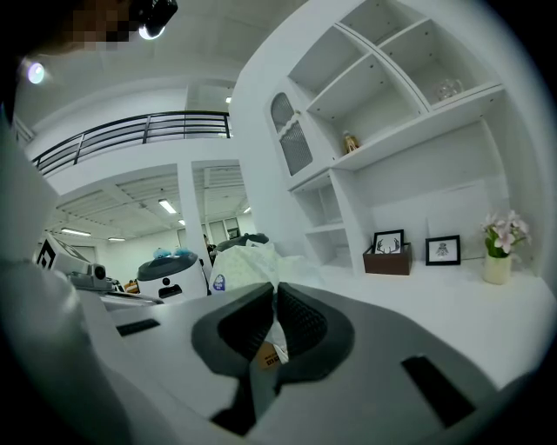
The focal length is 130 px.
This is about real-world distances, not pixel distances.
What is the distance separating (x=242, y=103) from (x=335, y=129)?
74.82 inches

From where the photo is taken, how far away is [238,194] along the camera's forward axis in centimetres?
403.8

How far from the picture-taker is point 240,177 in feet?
10.45

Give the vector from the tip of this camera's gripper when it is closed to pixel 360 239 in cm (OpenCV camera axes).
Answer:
(38.2, 3.2, 43.9)

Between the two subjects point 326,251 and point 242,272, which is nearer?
point 242,272

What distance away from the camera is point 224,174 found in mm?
2773

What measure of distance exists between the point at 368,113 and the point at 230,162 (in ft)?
7.17

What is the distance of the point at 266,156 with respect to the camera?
136.6 cm

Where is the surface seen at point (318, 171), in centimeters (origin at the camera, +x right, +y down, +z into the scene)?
(17.4, -21.6, 54.3)

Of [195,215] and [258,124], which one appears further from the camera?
[195,215]

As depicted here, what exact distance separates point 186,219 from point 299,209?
63.36 inches

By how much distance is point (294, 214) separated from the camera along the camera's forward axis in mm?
1170

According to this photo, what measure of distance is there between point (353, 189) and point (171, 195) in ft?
13.06

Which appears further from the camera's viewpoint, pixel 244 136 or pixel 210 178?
pixel 210 178

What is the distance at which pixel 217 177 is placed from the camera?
2.79 meters

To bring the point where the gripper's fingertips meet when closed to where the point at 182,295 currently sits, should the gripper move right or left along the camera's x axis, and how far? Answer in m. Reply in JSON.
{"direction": "left", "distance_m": 0.676}

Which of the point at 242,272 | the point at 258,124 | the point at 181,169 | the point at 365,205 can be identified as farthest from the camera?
the point at 181,169

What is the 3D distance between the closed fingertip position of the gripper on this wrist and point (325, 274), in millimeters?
642

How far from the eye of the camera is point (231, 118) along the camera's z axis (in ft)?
6.77

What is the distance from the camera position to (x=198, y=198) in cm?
349.3

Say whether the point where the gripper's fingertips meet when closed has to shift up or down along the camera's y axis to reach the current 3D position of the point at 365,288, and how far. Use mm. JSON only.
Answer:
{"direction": "down", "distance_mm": 210}

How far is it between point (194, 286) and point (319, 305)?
108.5cm

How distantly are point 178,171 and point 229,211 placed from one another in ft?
8.87

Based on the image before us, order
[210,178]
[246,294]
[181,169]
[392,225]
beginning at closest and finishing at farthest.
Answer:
[246,294], [392,225], [181,169], [210,178]

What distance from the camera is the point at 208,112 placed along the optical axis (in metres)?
2.08

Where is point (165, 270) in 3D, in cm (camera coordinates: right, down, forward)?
(-78.2, 34.5, 71.1)

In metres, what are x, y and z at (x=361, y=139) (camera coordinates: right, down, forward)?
(0.418, -0.414, 0.541)
